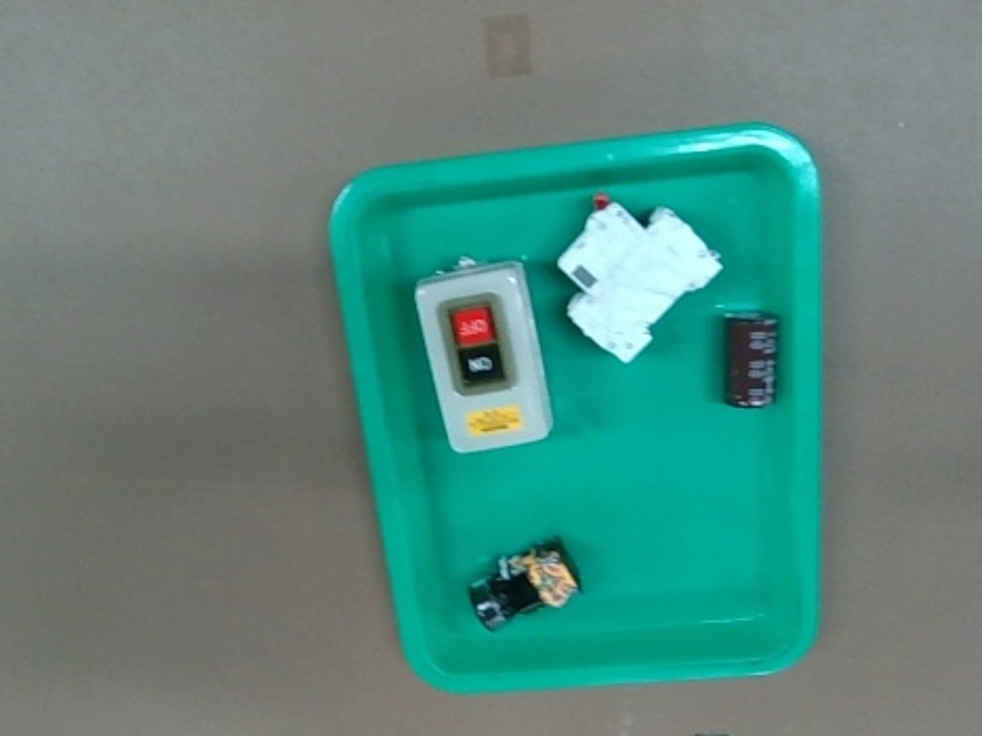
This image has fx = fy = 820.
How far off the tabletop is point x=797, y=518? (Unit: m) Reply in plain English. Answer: It's 0.024 metres up.
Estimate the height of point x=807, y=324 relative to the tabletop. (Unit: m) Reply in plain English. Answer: Its height is 0.023 metres.
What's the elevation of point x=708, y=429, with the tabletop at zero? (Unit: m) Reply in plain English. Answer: It's 0.000 metres up.
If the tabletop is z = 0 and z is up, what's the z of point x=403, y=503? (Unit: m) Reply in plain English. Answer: It's 0.021 metres up.
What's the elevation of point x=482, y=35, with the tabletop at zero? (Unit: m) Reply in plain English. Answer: It's 0.000 metres up.
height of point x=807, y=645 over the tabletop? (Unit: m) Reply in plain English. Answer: It's 0.022 metres up.
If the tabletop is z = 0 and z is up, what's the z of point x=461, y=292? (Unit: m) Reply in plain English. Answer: Its height is 0.045 metres.
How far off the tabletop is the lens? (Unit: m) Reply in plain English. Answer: The camera is at 0.475 metres.
